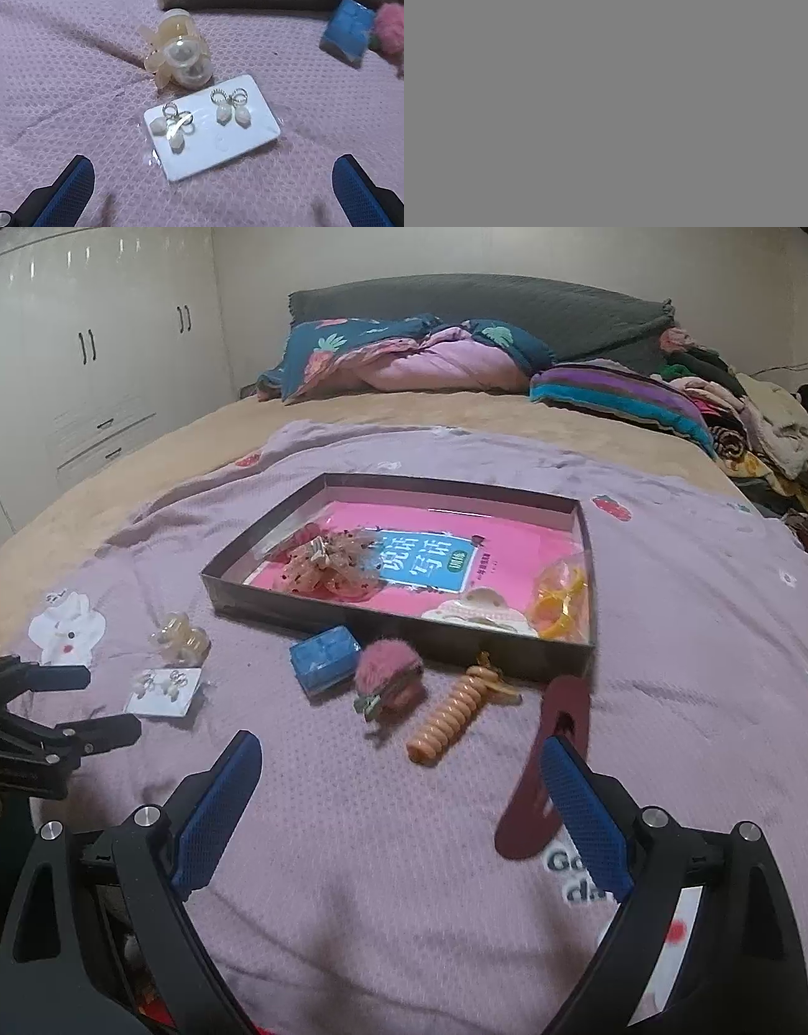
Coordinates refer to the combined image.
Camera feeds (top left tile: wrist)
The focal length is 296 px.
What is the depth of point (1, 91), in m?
0.154
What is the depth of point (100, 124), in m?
0.152
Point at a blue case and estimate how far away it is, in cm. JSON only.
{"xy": [348, 30], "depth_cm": 18.6}
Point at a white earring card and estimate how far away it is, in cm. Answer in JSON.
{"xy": [212, 131], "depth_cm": 15.3}
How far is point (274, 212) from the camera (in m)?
0.137
